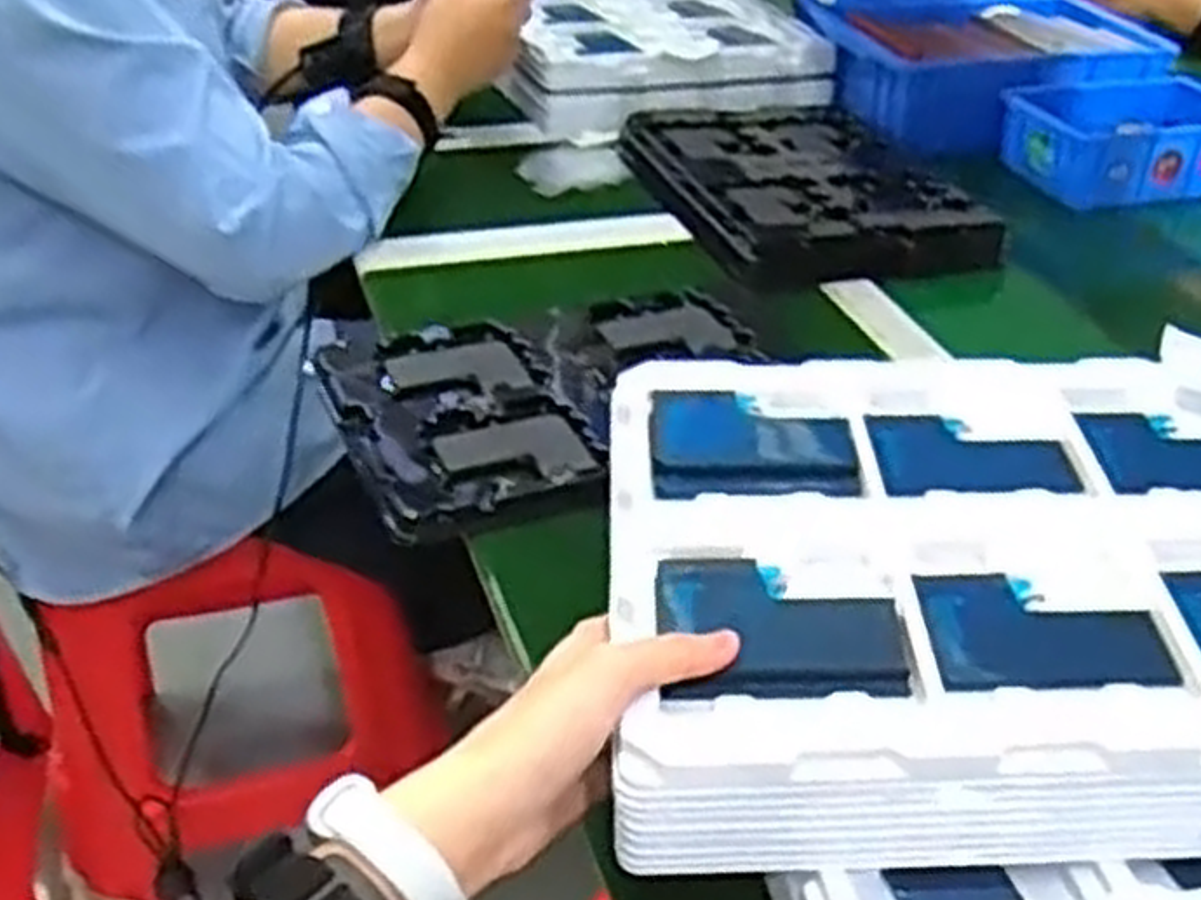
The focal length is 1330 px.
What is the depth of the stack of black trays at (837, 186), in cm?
108.6
